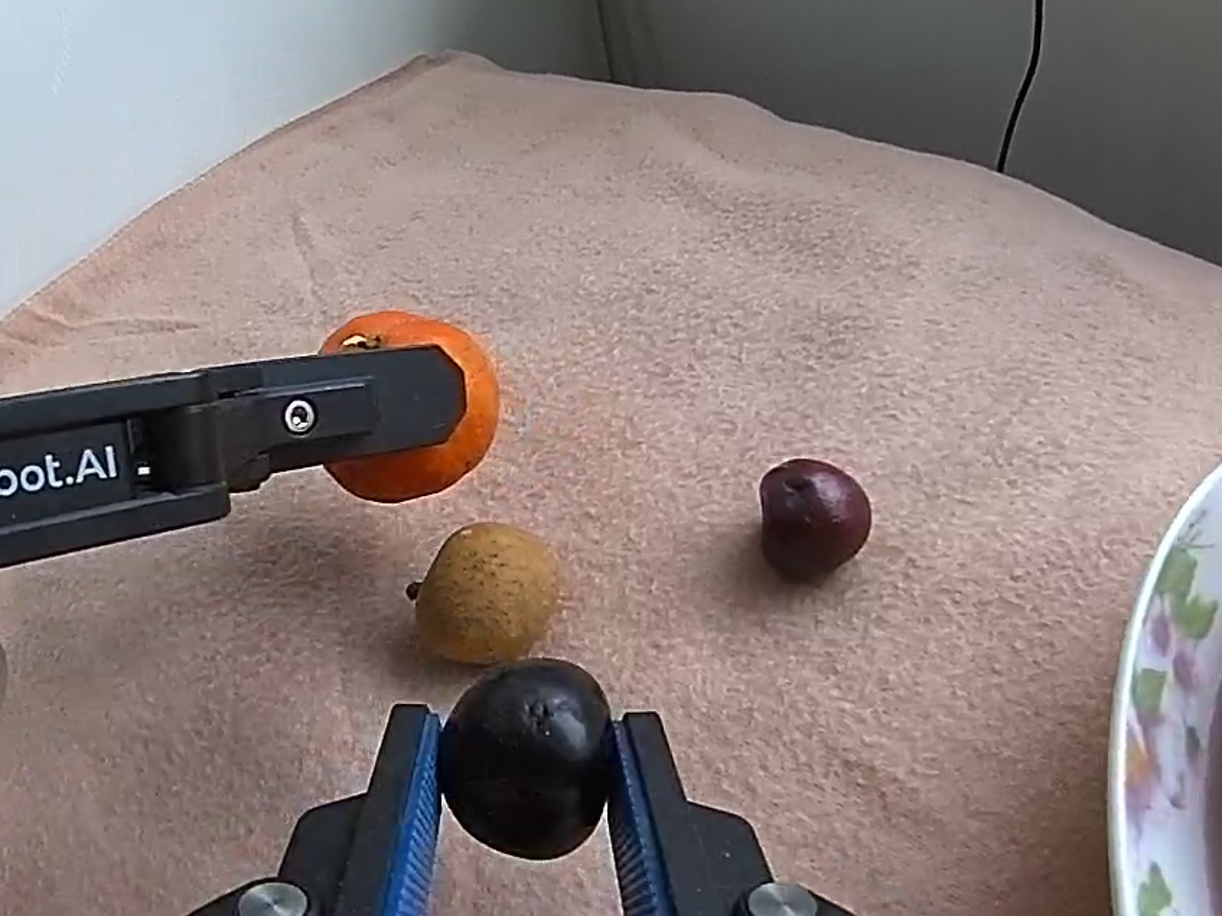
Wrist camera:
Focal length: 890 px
**Question:** If paper is unrolled rightward across the image from beyond both, which of the small yellow fruit near <488, 593> or the dark red fruit near <815, 508> vanishes under it first?
**Answer:** The small yellow fruit

**Question:** Compared with the left side of the image, does the right side show less or more of the dark red fruit near <815, 508>?
**Answer:** More

**Question:** Suppose two copies of the flowered white plate near <1201, 801> slid sideways at the same speed in opposite directions. Which way, right or left, is the one that exits the photo last going?
**Answer:** Left

